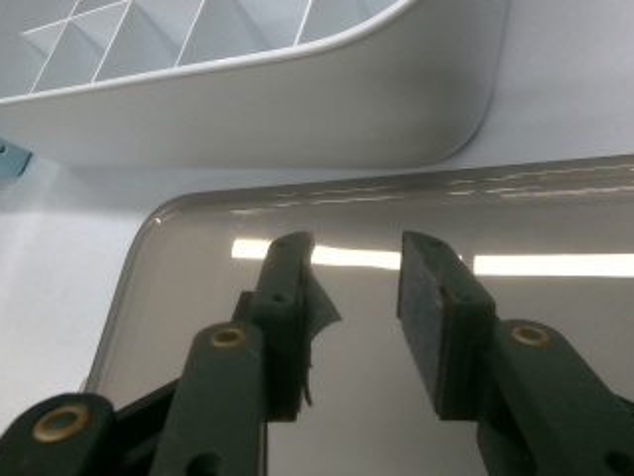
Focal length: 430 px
**Question:** Depth of the spot at pixel [432, 268] from the viewer in centimeters?
**Answer:** Roughly 8.4 centimetres from the viewpoint.

**Question:** How far from the camera would you say the spot at pixel [165, 270] is in centimeters?
**Answer:** Roughly 22.0 centimetres from the viewpoint.

**Question:** Find the distance between the spot at pixel [524, 165] and the camera. In centimeters, please.
**Answer:** 15.5 centimetres.

**Question:** how much behind the spot at pixel [490, 80] is the spot at pixel [165, 153]
In centimeters, please.
**Answer:** It's 5.7 centimetres farther away.

